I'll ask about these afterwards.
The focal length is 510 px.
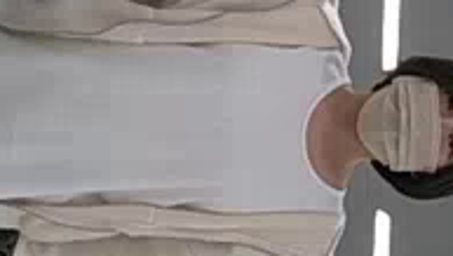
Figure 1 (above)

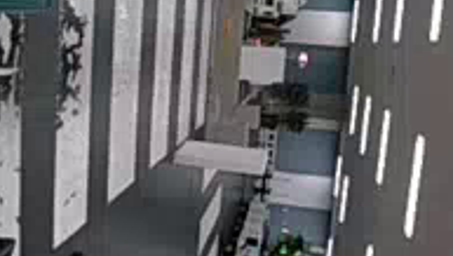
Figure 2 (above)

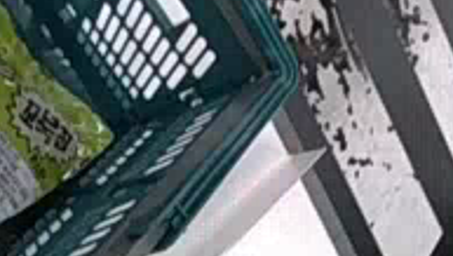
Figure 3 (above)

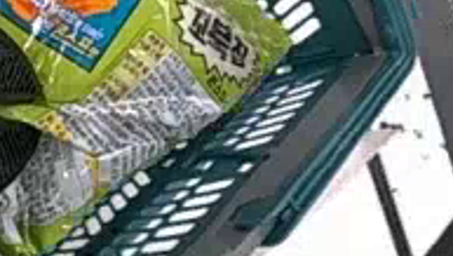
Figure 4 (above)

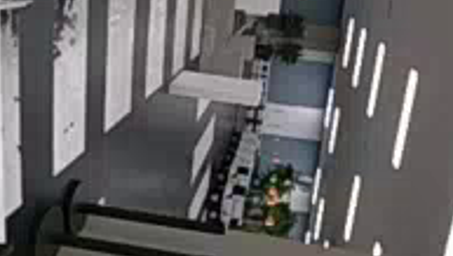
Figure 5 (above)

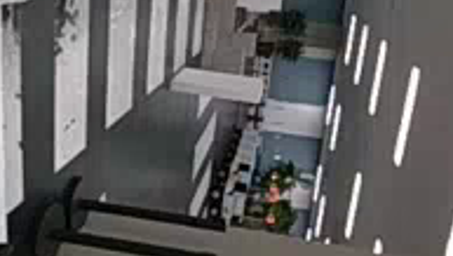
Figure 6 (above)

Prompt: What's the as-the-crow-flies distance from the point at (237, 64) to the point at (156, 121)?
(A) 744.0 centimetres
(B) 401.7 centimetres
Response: (B)

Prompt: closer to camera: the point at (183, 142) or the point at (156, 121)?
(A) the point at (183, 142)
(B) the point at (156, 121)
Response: (B)

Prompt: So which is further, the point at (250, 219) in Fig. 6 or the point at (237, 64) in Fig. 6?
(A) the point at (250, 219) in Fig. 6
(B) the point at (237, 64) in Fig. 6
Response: (A)

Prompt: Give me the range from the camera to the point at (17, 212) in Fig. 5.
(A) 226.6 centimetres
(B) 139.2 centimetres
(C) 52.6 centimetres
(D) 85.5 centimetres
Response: (A)

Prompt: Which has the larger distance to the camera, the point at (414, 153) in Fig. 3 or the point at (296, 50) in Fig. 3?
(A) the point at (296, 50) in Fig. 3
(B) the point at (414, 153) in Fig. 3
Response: (B)

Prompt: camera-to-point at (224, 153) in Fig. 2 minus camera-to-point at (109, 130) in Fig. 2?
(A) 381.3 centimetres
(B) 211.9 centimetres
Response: (B)

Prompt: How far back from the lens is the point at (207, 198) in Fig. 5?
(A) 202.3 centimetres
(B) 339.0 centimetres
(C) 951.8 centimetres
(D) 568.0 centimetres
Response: (C)

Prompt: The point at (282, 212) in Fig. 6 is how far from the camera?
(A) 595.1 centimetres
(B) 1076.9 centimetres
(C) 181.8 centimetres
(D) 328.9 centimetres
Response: (B)

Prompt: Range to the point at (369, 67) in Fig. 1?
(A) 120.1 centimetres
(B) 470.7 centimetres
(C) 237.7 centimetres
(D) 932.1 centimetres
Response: (B)

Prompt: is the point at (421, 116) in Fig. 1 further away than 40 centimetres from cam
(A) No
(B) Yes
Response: (B)

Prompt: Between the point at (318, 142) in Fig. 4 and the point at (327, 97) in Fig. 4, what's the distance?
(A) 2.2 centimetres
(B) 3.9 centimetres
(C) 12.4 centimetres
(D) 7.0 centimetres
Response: (B)

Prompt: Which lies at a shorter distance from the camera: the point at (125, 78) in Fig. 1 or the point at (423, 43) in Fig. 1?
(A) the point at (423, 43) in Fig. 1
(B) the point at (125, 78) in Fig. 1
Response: (B)

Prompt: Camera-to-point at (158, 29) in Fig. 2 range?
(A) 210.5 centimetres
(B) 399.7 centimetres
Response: (B)

